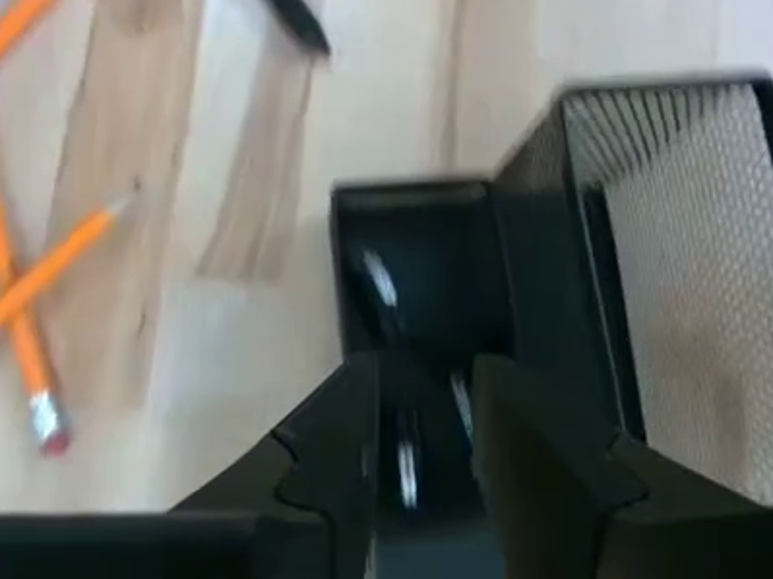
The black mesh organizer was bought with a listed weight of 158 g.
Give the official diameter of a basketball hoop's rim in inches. 18 inches
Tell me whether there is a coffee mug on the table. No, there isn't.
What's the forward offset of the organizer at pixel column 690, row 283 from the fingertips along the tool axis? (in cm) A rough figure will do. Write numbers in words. Eight centimetres
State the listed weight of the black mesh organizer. 158 g
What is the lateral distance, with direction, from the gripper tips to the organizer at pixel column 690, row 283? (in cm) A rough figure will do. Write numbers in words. Eight centimetres to the right
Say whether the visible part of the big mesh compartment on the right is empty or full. The visible part of the mesh compartment is empty.
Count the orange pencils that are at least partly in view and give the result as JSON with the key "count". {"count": 3}
